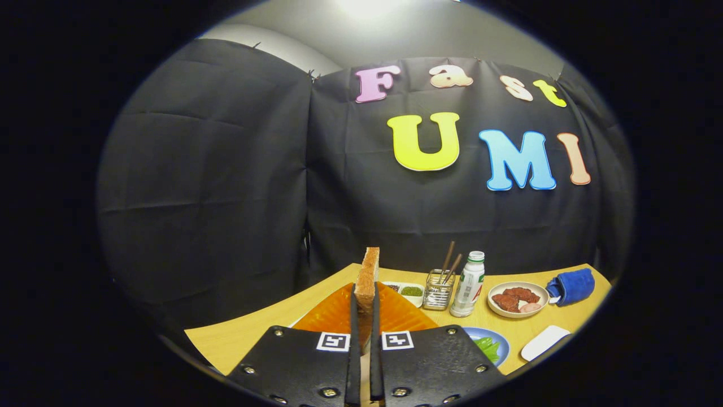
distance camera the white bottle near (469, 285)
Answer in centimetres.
34.0

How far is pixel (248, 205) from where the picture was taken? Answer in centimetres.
64.1

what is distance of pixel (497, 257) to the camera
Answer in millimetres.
601

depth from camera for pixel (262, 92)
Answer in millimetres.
595

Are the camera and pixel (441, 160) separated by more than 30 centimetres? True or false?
true

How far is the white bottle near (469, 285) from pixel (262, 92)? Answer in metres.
1.136

